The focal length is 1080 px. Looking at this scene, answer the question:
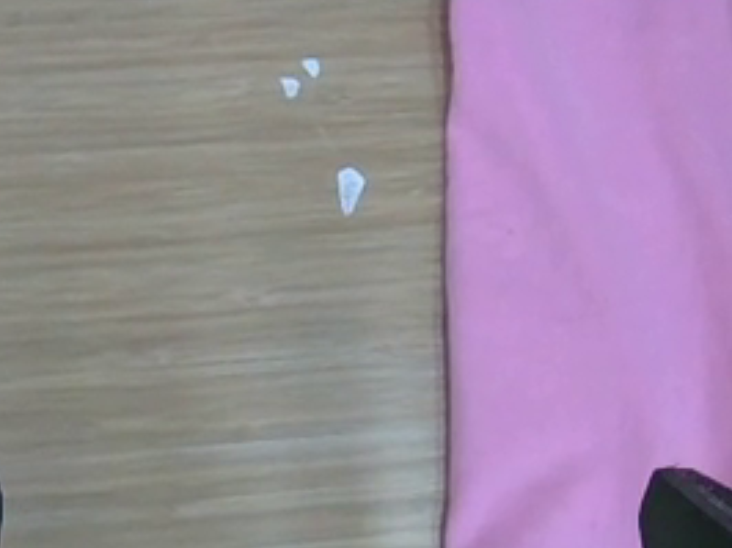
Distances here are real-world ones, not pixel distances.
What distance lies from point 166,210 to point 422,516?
0.13 meters

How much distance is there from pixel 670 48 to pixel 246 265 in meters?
0.17

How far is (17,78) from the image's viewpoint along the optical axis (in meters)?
0.37

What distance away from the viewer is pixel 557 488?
363 mm

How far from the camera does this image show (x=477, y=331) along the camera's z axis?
37.0 cm

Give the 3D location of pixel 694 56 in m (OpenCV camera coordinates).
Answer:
(0.118, -0.077, 0.394)

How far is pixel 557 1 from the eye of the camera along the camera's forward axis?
1.290 ft

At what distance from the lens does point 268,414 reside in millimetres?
358

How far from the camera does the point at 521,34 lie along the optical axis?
1.277 ft

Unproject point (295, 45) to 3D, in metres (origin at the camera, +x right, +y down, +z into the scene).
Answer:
(-0.024, -0.079, 0.383)

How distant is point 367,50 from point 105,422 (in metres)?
0.16

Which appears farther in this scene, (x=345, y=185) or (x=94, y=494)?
(x=345, y=185)

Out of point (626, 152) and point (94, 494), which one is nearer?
point (94, 494)

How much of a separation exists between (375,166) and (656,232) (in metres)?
0.10

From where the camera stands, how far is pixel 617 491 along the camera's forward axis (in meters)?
0.36

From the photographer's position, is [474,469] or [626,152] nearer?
[474,469]

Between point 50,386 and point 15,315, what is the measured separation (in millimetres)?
27

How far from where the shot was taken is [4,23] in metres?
0.37

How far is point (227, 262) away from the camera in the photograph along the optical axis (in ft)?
1.20

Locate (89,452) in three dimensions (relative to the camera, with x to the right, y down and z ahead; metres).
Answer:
(-0.091, 0.059, 0.350)

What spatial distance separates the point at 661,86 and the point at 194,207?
0.17 metres
